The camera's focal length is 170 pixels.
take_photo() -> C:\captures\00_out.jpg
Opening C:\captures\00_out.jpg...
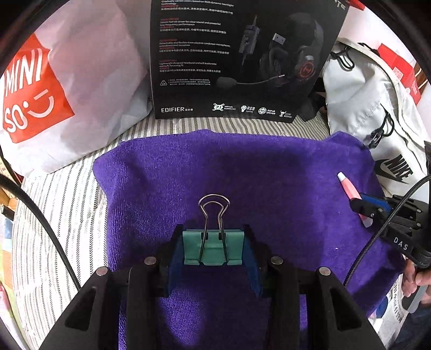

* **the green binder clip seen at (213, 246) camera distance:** 11 cm
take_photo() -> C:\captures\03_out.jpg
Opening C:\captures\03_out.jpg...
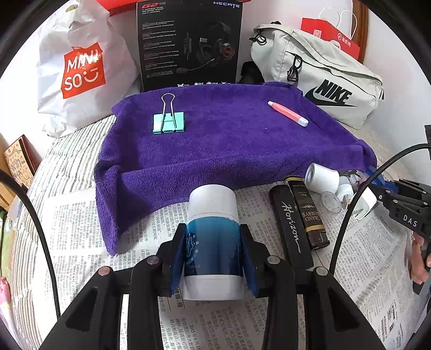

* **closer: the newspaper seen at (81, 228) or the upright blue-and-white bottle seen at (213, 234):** the upright blue-and-white bottle
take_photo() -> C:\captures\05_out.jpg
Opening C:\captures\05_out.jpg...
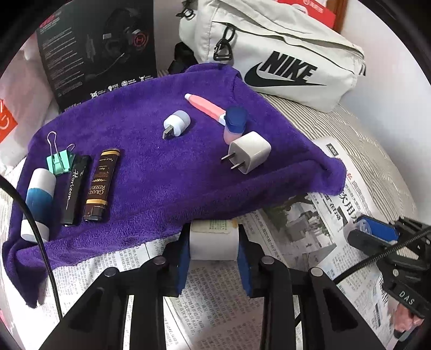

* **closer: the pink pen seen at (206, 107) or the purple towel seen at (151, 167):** the purple towel
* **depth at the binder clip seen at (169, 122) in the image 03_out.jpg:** 20 cm
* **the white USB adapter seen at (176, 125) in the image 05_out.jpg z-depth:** 16 cm
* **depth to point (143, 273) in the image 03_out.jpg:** 6 cm
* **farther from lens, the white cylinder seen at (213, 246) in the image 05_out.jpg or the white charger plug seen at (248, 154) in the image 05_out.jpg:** the white charger plug
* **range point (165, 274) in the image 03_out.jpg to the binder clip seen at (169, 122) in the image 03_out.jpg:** 19 cm
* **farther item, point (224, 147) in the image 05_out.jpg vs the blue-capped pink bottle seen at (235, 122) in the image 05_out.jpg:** point (224, 147) in the image 05_out.jpg
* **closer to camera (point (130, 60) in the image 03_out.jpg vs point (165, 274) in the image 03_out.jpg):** point (165, 274) in the image 03_out.jpg
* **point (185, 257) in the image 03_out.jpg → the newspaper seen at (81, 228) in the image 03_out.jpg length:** 11 cm
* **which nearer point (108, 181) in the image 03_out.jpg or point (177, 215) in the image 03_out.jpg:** point (108, 181) in the image 03_out.jpg
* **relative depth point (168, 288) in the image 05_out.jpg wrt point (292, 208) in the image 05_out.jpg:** -8 cm
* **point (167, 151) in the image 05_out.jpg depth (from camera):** 16 cm
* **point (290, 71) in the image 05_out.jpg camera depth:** 19 cm
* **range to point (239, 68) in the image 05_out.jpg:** 21 cm
